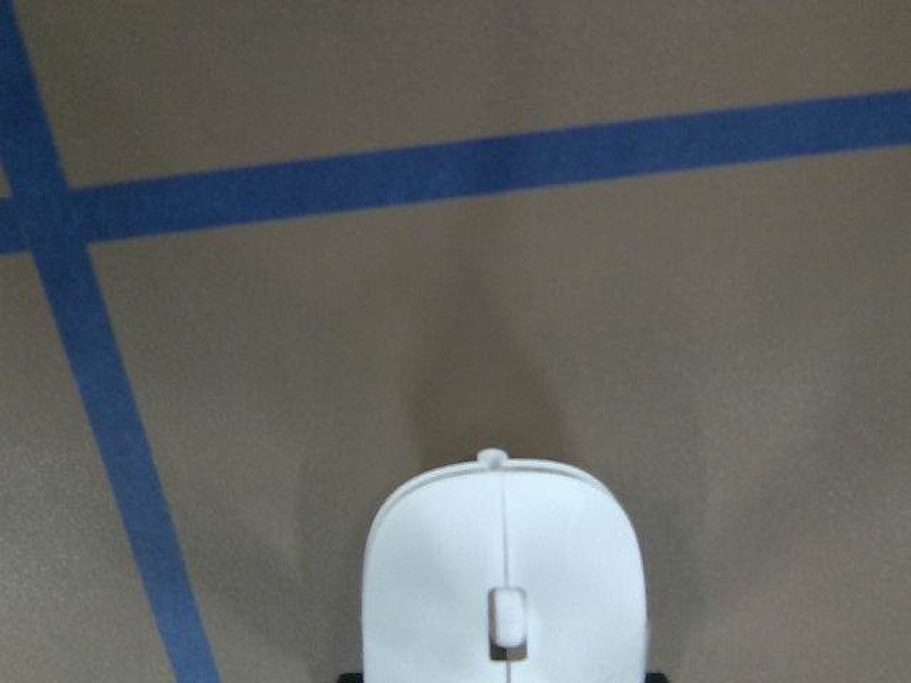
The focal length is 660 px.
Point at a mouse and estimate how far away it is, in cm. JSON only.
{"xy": [504, 576], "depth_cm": 12.4}
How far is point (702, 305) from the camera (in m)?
0.136
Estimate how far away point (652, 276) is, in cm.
13.3
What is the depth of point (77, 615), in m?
0.149
